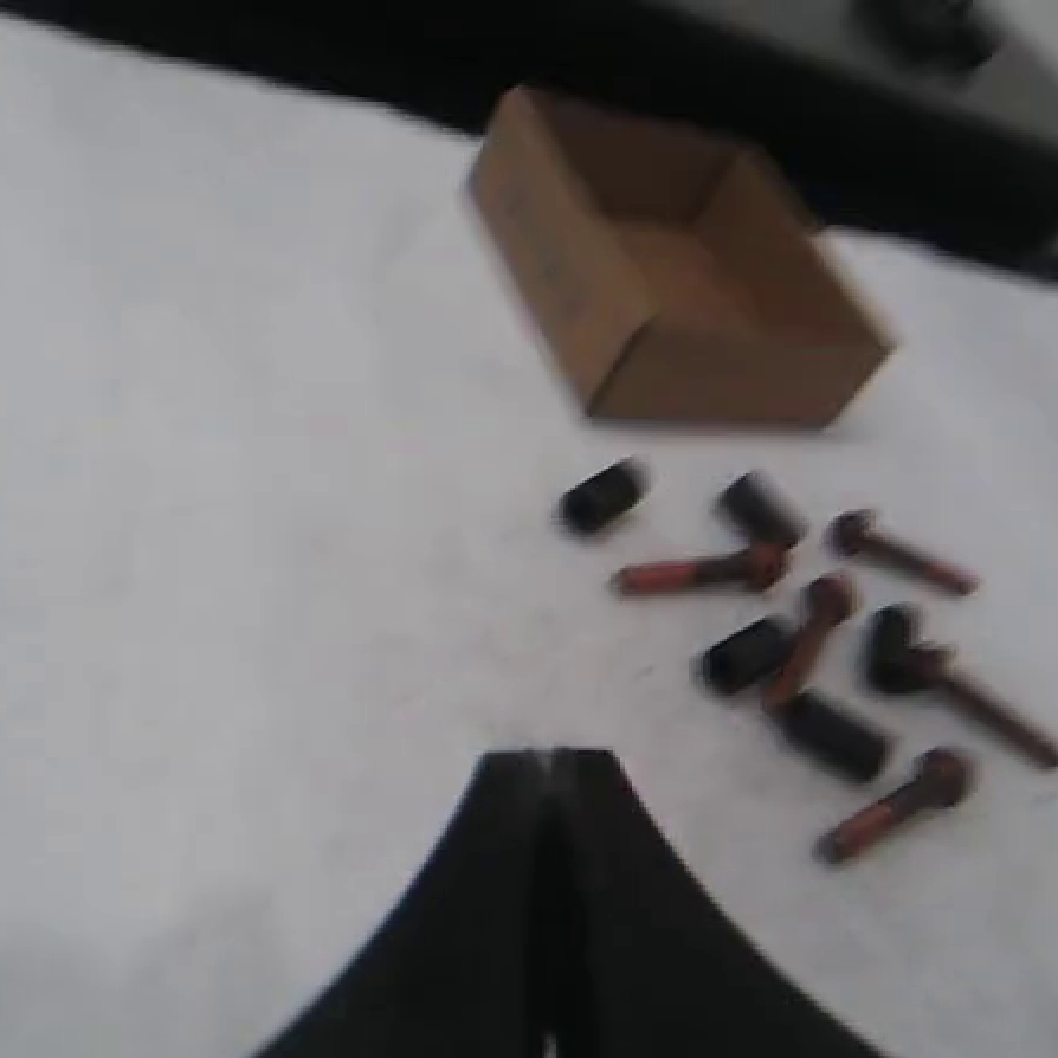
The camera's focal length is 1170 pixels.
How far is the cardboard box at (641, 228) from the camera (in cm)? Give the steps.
Real span ~ 17.7 cm
Opposite edges: (552, 94), (770, 421)
Span in the image = sqrt((770 - 552)**2 + (421 - 94)**2) = 393 px
Depth = focal length * real span / span in the image = 1170 * 17.7 / 393 = 52.7 cm
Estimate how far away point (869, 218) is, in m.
0.762
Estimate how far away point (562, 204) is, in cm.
47.6
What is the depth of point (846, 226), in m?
0.736
